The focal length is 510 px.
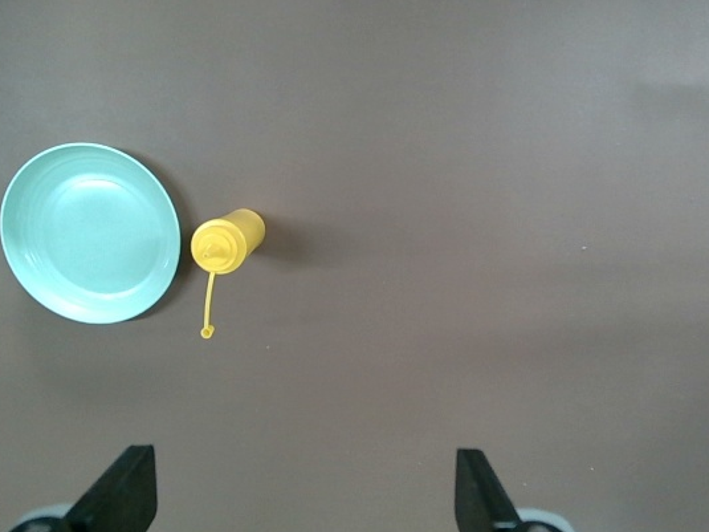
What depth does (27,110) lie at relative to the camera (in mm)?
551

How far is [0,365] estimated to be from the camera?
0.61m

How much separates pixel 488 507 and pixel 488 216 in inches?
19.28

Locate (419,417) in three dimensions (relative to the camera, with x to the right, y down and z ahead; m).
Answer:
(0.079, 0.184, 0.624)

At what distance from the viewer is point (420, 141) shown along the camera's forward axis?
0.56 m

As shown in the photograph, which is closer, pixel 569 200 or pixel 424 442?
pixel 569 200

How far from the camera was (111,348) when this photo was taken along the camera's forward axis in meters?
0.60

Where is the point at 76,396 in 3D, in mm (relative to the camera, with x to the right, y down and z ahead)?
(-342, 160, 617)

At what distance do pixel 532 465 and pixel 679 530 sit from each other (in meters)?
0.22

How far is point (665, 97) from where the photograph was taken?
55.5 cm

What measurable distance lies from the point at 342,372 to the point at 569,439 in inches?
11.56

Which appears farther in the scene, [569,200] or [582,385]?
[582,385]

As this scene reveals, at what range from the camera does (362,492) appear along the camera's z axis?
645 mm

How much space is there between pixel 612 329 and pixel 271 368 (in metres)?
0.41

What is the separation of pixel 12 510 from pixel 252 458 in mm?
325

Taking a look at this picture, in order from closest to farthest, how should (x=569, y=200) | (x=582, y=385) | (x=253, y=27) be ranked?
(x=253, y=27) < (x=569, y=200) < (x=582, y=385)

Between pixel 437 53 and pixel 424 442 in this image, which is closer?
pixel 437 53

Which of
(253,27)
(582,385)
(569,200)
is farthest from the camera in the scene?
(582,385)

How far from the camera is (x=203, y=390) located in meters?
0.62

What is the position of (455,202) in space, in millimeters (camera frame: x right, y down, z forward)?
(112, -71, 574)

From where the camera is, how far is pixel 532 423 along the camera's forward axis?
62.8cm

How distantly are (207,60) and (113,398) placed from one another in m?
0.41

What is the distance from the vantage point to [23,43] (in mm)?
538
